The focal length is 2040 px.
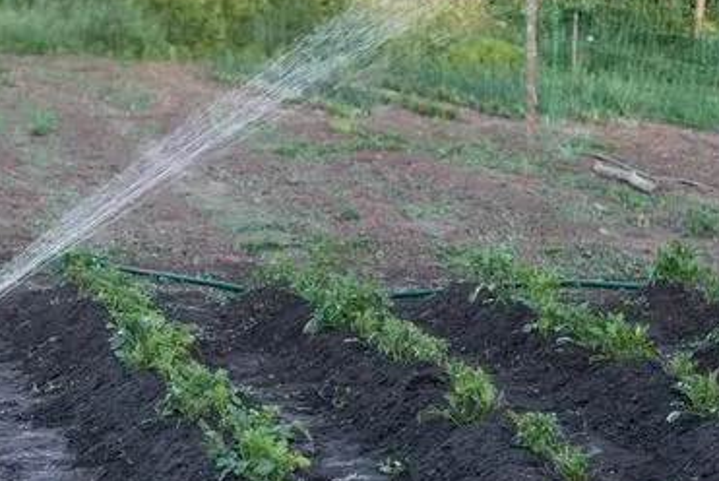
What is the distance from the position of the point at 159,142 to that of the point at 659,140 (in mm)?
4452

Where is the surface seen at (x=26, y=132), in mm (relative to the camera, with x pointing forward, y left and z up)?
(16260, 2660, 858)

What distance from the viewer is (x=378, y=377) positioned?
8.77 meters

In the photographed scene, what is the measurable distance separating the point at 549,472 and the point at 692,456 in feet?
2.55

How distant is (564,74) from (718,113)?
1.58 meters

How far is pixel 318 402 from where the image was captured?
8835 millimetres

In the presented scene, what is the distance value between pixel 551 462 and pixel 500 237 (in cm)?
596

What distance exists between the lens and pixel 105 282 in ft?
34.1

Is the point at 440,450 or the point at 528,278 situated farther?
the point at 528,278

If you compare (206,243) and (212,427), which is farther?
(206,243)

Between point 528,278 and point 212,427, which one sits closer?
point 212,427

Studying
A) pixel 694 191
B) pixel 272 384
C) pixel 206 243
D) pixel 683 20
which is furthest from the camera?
pixel 683 20

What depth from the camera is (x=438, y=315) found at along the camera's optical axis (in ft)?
34.2

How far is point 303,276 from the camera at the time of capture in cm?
1076

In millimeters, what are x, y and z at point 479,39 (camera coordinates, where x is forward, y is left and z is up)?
(23693, -1396, 2330)

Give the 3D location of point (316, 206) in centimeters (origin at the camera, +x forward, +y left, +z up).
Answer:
(1383, 29, 23)

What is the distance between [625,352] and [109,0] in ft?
51.8

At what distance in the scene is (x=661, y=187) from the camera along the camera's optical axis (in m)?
15.1

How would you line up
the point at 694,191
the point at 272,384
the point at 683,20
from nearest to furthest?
1. the point at 272,384
2. the point at 694,191
3. the point at 683,20

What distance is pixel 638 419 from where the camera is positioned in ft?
26.9

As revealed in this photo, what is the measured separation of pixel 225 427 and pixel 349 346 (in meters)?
2.10

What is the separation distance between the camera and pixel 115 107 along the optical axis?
59.2ft

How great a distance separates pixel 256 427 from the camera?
7034 millimetres
